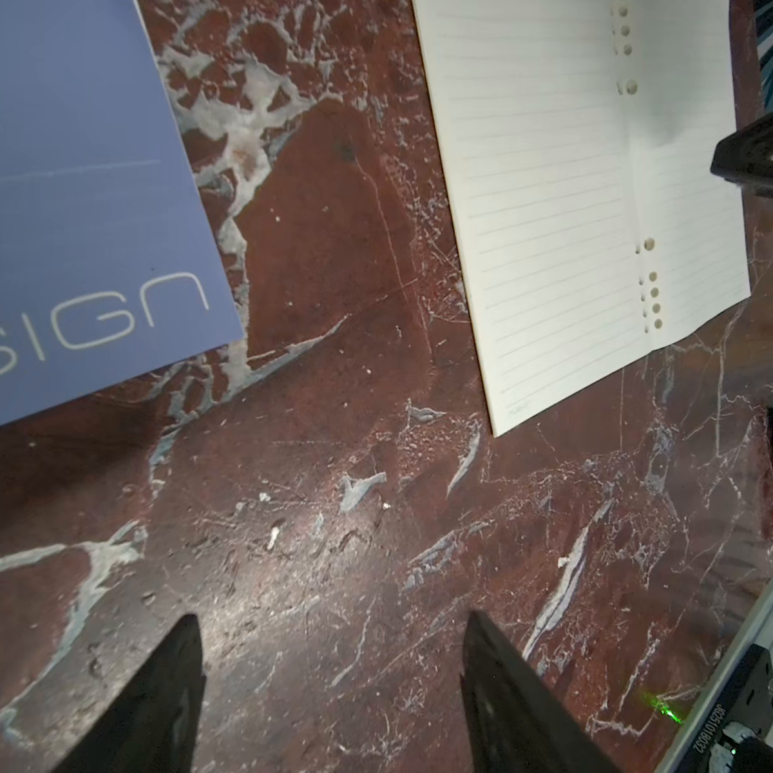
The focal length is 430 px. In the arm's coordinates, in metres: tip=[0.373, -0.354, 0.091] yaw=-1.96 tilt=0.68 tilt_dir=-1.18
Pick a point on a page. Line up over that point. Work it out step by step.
Page: pixel (528, 108)
Going straight down, the gripper lands at: (234, 532)
Gap right in the image ≈ 0.149 m
Gap up in the image ≈ 0.180 m
Image right, in the arm's axes = (cos(yaw), sin(yaw)) = (cos(-1.96), sin(-1.96)) = (-0.379, -0.925)
Image up, in the arm's axes = (-sin(yaw), cos(yaw)) = (0.925, -0.379)
Move = gap right · image right + gap up · image up = 0.149 · (-0.379, -0.925) + 0.180 · (0.925, -0.379) = (0.110, -0.206) m
Goal = tip + move = (0.373, -0.354) + (0.110, -0.206) = (0.483, -0.560) m
Length of the move = √(0.110² + (-0.206)²) = 0.234 m
Lined up before moving (within 0.02 m)? 0.234 ≥ 0.02, so no
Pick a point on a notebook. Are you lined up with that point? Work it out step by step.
Notebook: pixel (584, 114)
Going straight down, the gripper lands at: (234, 532)
Gap right in the image ≈ 0.193 m
Gap up in the image ≈ 0.188 m
Image right, in the arm's axes = (cos(yaw), sin(yaw)) = (cos(-1.96), sin(-1.96)) = (-0.379, -0.925)
Image up, in the arm's axes = (-sin(yaw), cos(yaw)) = (0.925, -0.379)
Move = gap right · image right + gap up · image up = 0.193 · (-0.379, -0.925) + 0.188 · (0.925, -0.379) = (0.101, -0.250) m
Goal = tip + move = (0.373, -0.354) + (0.101, -0.250) = (0.474, -0.604) m
Length of the move = √(0.101² + (-0.250)²) = 0.270 m
Lined up (within 0.02 m)? 0.270 ≥ 0.02, so no
